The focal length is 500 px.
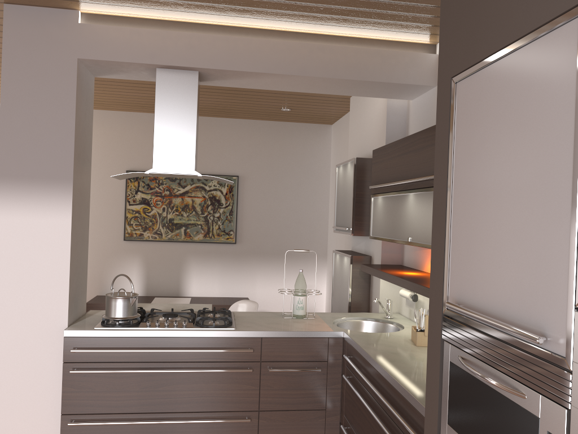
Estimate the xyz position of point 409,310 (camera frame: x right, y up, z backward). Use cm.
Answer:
(83, -64, -345)

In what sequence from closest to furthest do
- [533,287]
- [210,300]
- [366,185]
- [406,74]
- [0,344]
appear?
[533,287], [0,344], [406,74], [366,185], [210,300]

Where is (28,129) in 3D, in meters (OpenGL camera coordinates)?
(-1.46, 0.49, -2.80)

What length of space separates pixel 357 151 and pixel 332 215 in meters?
1.63

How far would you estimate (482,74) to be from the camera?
4.73ft

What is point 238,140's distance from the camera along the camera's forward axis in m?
5.89

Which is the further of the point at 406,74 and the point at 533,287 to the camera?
the point at 406,74

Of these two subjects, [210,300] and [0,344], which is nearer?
[0,344]

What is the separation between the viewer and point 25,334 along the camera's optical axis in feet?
9.22

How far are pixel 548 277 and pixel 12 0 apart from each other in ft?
9.67

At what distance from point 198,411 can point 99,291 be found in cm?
326

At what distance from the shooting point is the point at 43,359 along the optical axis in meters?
2.83

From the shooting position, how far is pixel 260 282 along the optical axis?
5943 millimetres

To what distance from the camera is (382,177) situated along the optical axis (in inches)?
124

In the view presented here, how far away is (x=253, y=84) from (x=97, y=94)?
7.73ft

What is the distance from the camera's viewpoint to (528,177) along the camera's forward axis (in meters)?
1.21

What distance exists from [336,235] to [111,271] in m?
2.59

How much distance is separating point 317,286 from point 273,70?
3521 mm

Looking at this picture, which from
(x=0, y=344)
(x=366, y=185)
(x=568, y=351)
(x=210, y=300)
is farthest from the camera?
(x=210, y=300)

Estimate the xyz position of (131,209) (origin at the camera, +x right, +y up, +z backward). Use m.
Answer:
(-1.79, 0.09, -5.71)

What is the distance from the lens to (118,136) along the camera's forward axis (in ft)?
18.7

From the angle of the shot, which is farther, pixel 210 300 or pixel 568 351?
pixel 210 300

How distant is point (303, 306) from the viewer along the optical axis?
331cm
